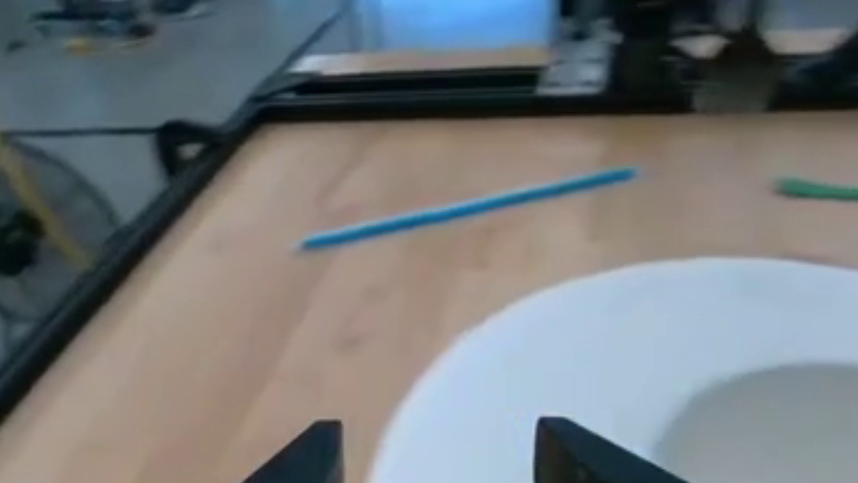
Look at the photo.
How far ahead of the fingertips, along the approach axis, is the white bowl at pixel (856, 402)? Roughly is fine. approximately 16 centimeters
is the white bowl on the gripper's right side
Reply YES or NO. YES
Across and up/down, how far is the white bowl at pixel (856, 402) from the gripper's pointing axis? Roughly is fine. right: 18 centimeters; down: 7 centimeters
